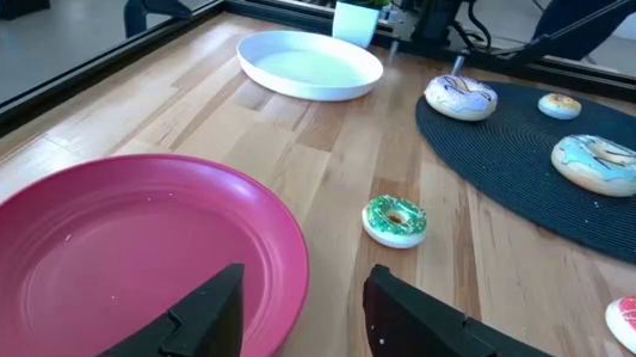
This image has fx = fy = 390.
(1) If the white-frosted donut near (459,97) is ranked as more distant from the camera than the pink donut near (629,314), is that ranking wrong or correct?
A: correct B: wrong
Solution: A
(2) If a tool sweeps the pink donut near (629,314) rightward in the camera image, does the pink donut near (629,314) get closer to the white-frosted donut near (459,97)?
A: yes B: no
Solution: B
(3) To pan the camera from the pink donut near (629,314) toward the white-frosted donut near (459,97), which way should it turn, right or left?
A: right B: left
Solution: B
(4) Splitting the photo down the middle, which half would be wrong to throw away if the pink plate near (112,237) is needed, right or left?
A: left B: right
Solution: A
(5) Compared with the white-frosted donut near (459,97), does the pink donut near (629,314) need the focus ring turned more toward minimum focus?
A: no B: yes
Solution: B
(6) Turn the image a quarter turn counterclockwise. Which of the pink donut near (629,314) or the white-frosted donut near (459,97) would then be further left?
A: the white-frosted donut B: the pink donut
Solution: A
